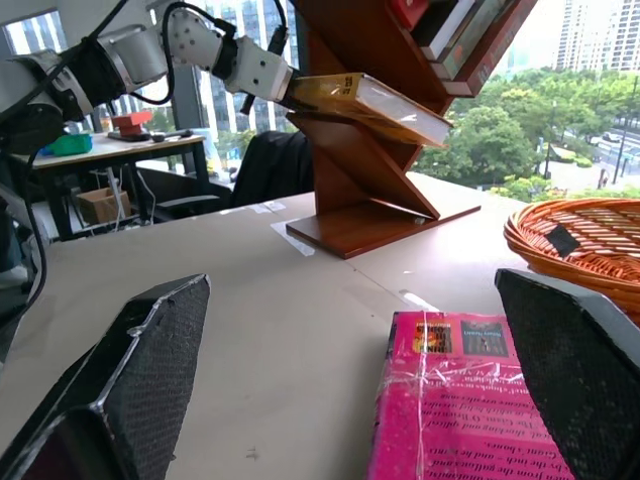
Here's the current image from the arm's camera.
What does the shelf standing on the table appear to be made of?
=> It appears to be made of wood with a reddish-brown finish.
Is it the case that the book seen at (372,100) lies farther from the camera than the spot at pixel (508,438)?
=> yes
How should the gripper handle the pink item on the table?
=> It should be gripped firmly but gently by its opposite sides, so that its cover is not damaged.
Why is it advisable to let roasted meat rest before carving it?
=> Resting allows the juices to redistribute, so the meat stays moist when it is carved.
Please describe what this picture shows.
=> From between two black gripper jaws, the picture shows a table with a pink book, an orange basket and a reddish-brown shelf holding books, while another robot arm reaches towards the shelf and trees and buildings are visible through the windows.
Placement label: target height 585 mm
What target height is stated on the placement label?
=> 585 mm
